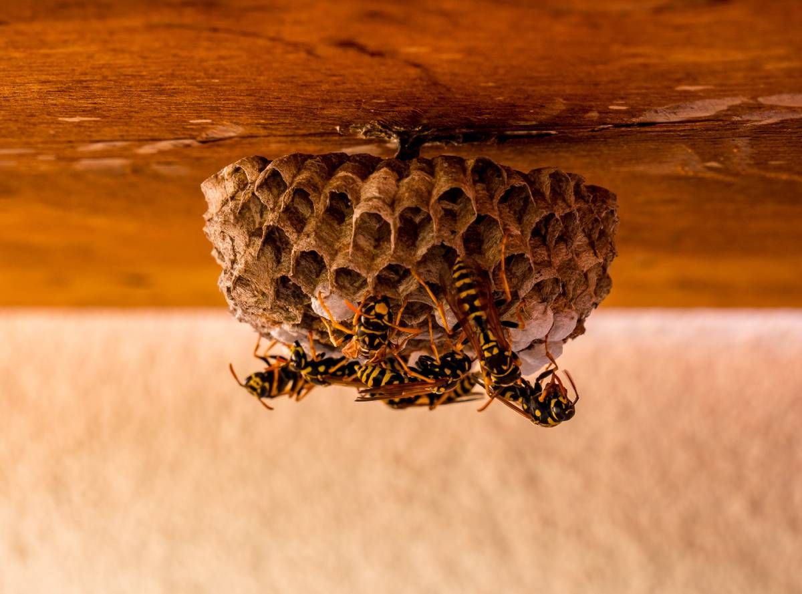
Operator: Give the depth of the nest comb near column 404, row 233 relative to the camera.
Robot: 118 millimeters
Operator: Give me the direct distance from the nest comb near column 404, row 233 to the yellow and black wasp near column 502, row 353.
Robot: 14 millimeters
Operator: Which object lies further away from the lens, the yellow and black wasp near column 502, row 353 or the wasp near column 296, row 373?
Robot: the wasp
Operator: How far away from the viewer does the hexagonal cell near column 370, row 240 sit?
Robot: 120 millimeters
Operator: Which has more distance from the camera: the surface at column 477, row 16 or the surface at column 222, row 197?
Robot: the surface at column 222, row 197
Operator: Is the surface at column 357, row 172 at less than 60 millimeters from the camera? (yes/no)
Robot: no
Operator: Now find how far the hexagonal cell near column 370, row 240 is from the wasp near column 296, row 373.
Robot: 33 millimeters
Operator: Quick check: how far is the surface at column 222, row 197 from the surface at column 357, row 172?
Robot: 14 millimeters
